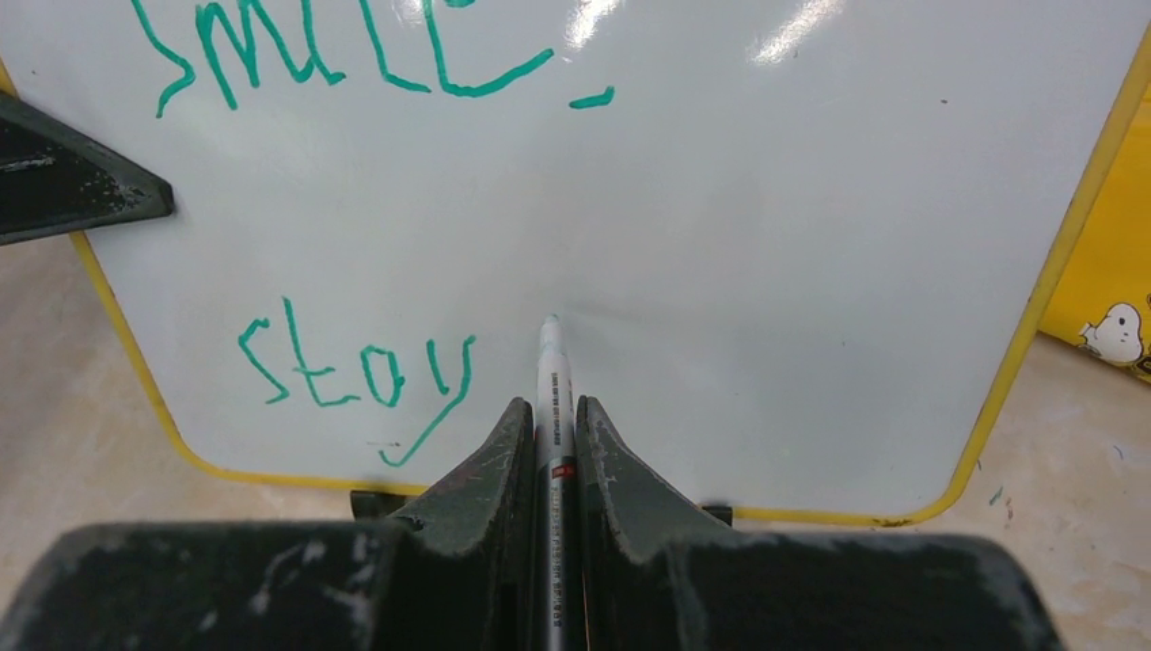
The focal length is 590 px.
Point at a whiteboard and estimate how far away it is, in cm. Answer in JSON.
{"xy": [760, 182], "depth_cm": 18.3}
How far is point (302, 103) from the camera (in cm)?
18.6
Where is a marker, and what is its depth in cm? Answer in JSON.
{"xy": [557, 583], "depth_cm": 9.0}
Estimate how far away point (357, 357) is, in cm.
23.7
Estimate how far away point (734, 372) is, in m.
0.220
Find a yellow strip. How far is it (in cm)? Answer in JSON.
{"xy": [1097, 170], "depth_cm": 17.0}
